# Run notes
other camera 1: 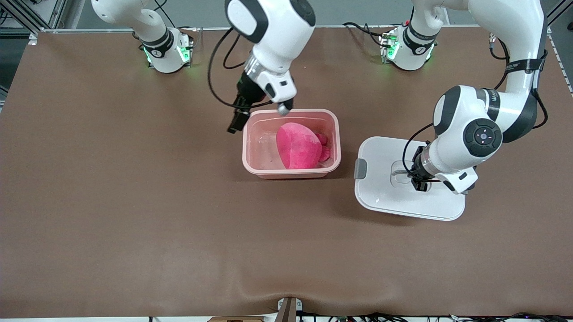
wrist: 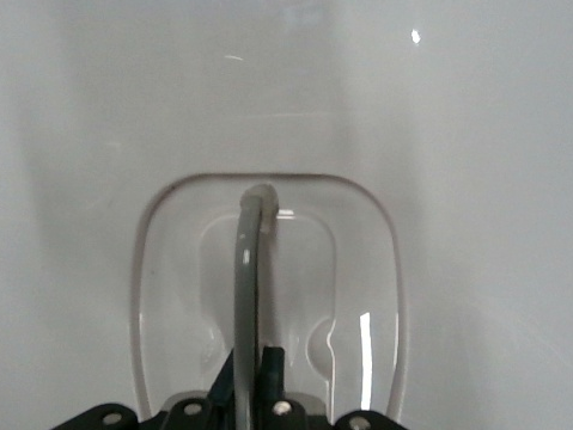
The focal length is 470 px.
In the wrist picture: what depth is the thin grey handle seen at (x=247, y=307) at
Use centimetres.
13 centimeters
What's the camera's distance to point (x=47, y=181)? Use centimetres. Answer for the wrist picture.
18 centimeters
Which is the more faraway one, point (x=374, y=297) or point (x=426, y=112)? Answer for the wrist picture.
point (x=374, y=297)
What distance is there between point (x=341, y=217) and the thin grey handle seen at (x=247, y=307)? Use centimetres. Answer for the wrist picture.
7 centimeters
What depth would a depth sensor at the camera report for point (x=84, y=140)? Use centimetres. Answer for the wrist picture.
18 centimeters
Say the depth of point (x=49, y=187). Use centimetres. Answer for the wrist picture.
18 centimeters
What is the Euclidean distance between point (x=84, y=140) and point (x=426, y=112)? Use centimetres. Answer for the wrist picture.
13 centimeters
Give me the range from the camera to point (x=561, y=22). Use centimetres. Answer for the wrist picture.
17 centimeters
